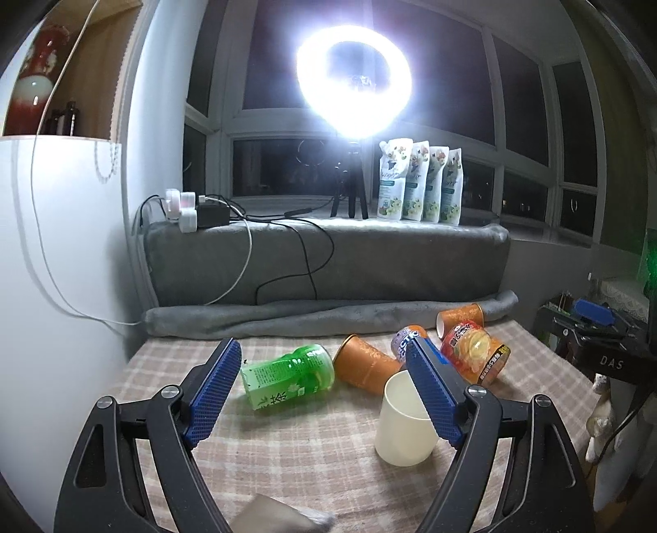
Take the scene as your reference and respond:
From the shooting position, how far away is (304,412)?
0.294 m

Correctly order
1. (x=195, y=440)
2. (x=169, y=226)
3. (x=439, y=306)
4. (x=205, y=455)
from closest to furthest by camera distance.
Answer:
1. (x=195, y=440)
2. (x=205, y=455)
3. (x=169, y=226)
4. (x=439, y=306)

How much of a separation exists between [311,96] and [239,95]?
0.766m

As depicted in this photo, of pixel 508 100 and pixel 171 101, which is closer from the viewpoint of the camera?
pixel 171 101

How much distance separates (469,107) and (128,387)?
1847 millimetres

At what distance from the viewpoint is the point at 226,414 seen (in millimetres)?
275

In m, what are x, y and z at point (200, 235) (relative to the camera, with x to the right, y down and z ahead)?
(-0.229, -0.069, 0.427)

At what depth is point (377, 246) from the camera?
47.4 centimetres

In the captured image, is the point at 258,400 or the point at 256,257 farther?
the point at 256,257

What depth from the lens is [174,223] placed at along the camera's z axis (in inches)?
16.79

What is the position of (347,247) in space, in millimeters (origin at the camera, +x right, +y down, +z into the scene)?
(44, -48, 466)

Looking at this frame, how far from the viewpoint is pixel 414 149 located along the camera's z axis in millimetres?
623

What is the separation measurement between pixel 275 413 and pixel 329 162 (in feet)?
3.726

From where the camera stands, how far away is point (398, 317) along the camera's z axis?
473 mm

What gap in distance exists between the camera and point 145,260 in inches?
16.38

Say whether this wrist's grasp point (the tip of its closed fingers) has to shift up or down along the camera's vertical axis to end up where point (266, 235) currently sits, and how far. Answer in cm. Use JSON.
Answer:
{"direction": "up", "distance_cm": 10.1}

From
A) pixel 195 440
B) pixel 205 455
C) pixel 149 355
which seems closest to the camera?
pixel 195 440

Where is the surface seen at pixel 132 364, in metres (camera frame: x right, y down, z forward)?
(-0.334, 0.160, 0.327)

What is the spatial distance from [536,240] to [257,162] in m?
1.187

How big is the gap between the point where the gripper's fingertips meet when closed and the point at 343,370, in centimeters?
21.7

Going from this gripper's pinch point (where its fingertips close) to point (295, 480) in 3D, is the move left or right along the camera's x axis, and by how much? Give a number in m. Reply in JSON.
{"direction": "left", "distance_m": 0.029}

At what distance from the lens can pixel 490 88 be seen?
1.037 m

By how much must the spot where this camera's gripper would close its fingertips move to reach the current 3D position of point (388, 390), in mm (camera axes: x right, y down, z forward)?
(62, 78, 89)

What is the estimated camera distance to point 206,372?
8.5cm

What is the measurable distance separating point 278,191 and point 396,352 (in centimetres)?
102.5

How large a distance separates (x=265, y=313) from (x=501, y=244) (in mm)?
560

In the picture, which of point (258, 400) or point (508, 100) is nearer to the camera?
point (258, 400)
